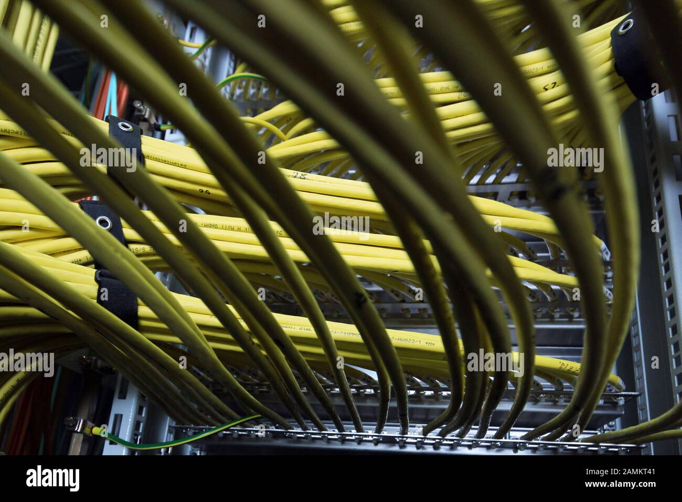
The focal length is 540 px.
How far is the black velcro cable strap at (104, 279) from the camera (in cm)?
52.9
